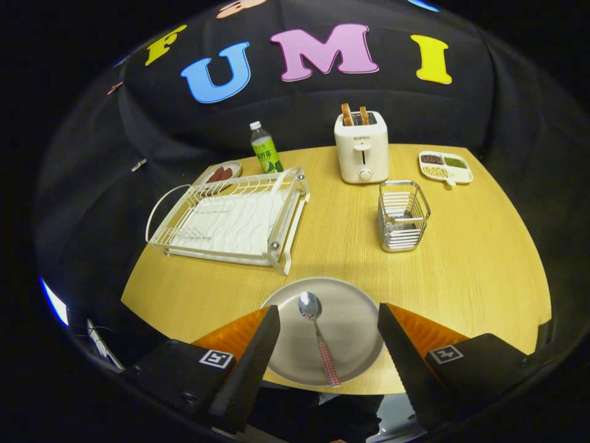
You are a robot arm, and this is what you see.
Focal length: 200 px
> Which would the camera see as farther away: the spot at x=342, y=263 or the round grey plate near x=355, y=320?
The spot at x=342, y=263.
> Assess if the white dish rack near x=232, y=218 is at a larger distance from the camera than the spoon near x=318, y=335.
Yes.
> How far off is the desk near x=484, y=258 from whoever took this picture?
~23.4 centimeters.
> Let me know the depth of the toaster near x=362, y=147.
~38.7 centimeters.
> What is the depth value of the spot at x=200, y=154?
~87.4 centimeters.
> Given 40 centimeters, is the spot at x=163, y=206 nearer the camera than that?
No.
